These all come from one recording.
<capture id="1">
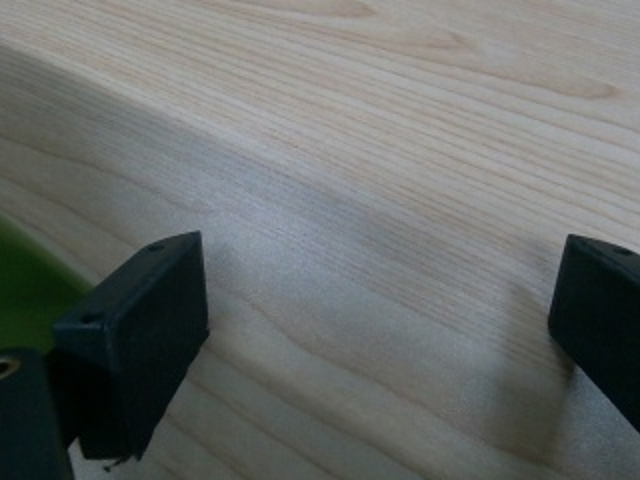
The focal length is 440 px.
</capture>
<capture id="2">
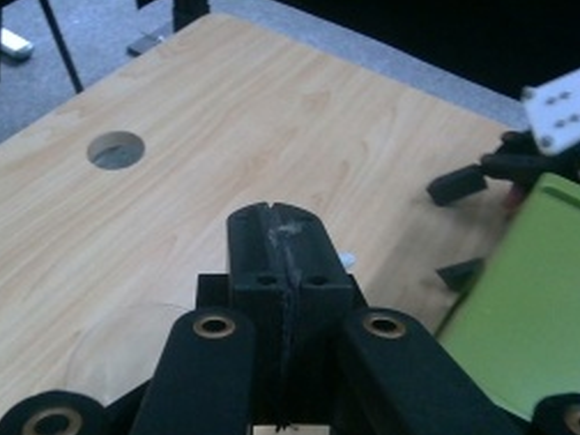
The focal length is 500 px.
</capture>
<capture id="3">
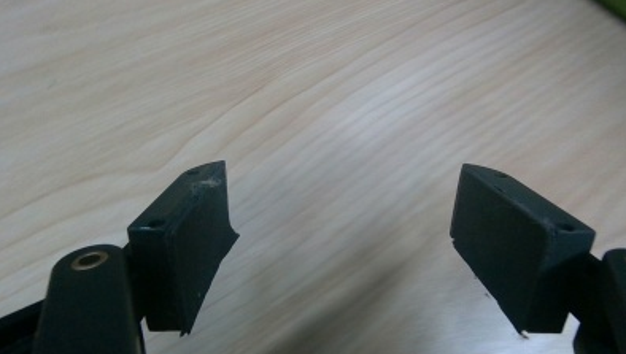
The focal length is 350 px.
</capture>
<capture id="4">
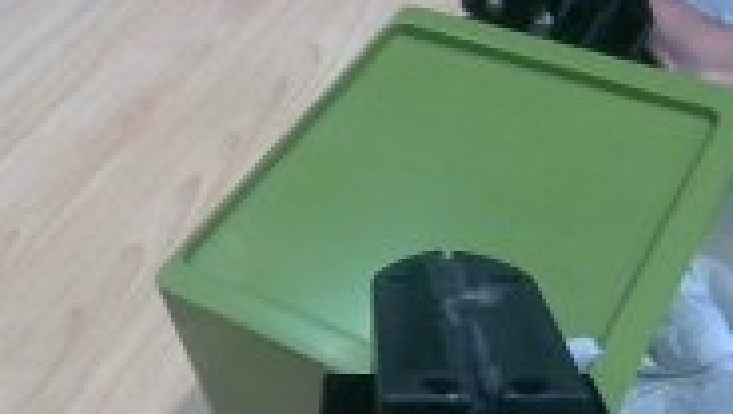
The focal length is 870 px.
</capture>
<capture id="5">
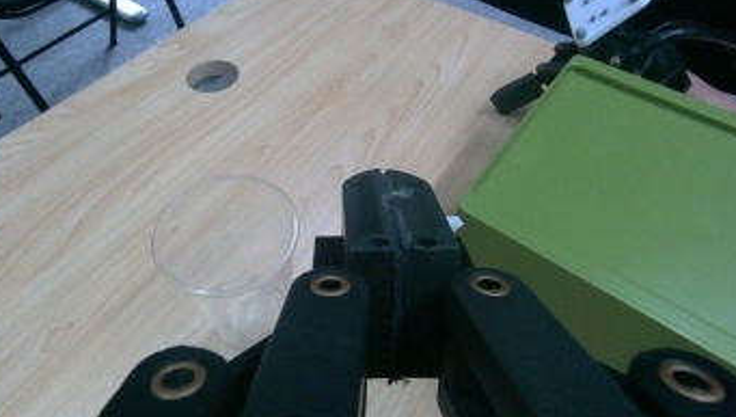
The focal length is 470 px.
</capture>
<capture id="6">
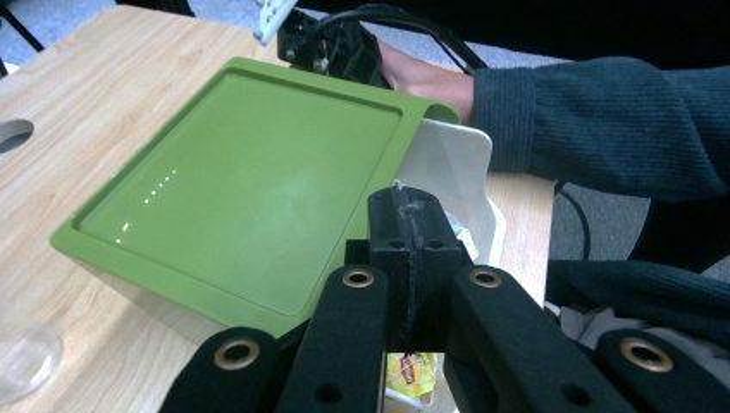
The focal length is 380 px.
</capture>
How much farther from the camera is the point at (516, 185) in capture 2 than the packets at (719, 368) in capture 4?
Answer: 0.119 m
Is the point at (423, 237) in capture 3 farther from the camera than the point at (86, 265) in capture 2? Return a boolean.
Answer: False
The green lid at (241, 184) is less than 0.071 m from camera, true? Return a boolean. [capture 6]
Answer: False
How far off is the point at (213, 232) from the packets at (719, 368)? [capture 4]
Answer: 0.160 m
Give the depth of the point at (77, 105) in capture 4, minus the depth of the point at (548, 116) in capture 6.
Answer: 0.214 m
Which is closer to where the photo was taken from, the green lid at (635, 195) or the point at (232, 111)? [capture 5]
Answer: The green lid at (635, 195)
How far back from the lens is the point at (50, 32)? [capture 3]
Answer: 0.182 m
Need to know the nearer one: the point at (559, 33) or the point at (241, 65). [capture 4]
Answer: The point at (559, 33)
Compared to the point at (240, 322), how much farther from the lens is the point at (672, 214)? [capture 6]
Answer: 0.212 m
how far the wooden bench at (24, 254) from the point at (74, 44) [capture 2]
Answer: 1.488 m
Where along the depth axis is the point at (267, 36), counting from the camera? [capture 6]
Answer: 0.245 m
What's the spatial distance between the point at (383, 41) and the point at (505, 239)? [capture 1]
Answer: 0.081 m
